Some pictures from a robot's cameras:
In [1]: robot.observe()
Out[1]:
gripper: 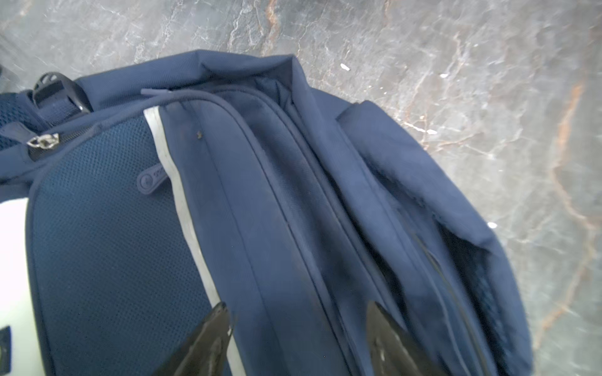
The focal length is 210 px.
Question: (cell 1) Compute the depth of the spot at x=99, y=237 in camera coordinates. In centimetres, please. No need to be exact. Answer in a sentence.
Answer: The spot at x=99, y=237 appears at a camera distance of 13 centimeters.

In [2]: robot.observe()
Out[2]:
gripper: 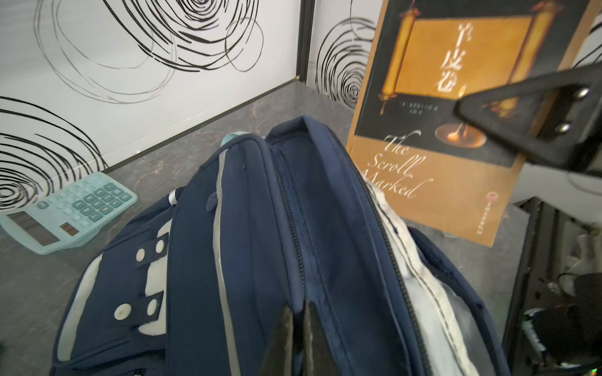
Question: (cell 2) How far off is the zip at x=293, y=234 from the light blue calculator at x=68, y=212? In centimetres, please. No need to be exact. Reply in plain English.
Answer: Straight-line distance, the light blue calculator at x=68, y=212 to the zip at x=293, y=234: 46 centimeters.

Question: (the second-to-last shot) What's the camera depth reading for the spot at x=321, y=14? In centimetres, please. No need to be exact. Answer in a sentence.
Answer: The depth of the spot at x=321, y=14 is 20 centimeters.

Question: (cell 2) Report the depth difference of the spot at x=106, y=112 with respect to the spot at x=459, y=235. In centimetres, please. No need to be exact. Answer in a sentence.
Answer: Relative to the camera, the spot at x=106, y=112 is deeper than the spot at x=459, y=235 by 22 centimeters.

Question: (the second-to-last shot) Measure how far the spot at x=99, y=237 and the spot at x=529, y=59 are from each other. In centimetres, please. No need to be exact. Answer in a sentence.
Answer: The estimated distance from the spot at x=529, y=59 to the spot at x=99, y=237 is 34 centimeters.

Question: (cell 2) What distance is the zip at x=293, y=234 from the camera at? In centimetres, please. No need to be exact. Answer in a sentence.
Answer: Relative to the camera, the zip at x=293, y=234 sits at a depth of 11 centimeters.

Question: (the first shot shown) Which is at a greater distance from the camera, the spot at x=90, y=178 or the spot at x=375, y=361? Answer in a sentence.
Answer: Of the spot at x=90, y=178 and the spot at x=375, y=361, the one with the larger depth is the spot at x=90, y=178.

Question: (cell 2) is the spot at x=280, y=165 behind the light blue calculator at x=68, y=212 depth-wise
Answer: no

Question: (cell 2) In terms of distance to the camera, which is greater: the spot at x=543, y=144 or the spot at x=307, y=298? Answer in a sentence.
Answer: In terms of distance to the camera, between the spot at x=543, y=144 and the spot at x=307, y=298 the larger belongs to the spot at x=543, y=144.

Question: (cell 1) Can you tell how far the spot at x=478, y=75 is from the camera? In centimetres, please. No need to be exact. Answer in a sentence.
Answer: As far as I can tell, the spot at x=478, y=75 is 17 centimeters from the camera.

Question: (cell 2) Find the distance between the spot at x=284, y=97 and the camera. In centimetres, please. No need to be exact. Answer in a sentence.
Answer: The scene depth at the spot at x=284, y=97 is 65 centimeters.

